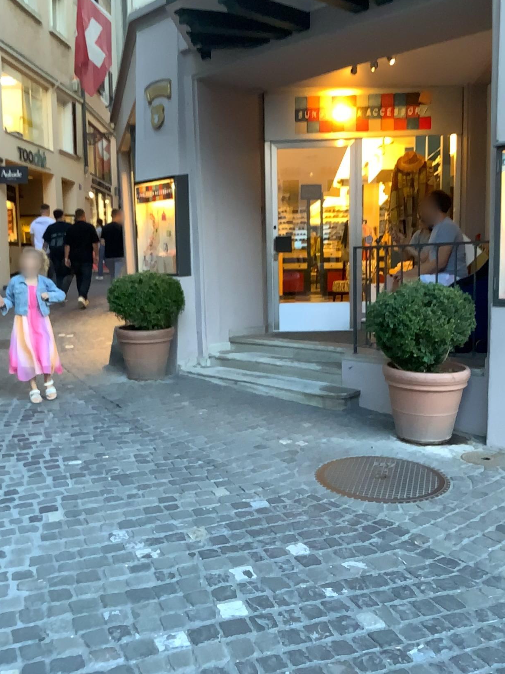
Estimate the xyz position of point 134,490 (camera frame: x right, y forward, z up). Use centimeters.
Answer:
(-61, 343, -79)

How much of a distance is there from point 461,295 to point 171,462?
210 cm

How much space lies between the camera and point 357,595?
2.43 m

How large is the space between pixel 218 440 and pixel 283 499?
1.05 meters

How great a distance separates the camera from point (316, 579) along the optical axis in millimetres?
2539

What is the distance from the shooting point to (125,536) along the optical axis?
2890 millimetres

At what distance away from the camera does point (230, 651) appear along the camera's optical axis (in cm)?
209

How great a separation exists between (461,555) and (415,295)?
70.8 inches

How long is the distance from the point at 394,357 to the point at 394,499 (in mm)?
1191

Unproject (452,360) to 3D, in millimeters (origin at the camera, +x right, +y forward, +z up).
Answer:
(1398, 4601, -162)

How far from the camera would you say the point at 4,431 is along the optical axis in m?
4.42

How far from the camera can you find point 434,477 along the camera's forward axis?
144 inches

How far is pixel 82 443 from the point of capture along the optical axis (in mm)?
4178

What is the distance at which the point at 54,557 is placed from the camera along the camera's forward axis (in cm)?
269

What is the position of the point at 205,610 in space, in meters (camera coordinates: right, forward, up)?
(-0.16, 2.32, -0.96)

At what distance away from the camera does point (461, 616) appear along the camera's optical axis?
2.31 metres

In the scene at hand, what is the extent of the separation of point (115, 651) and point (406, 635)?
0.94 m
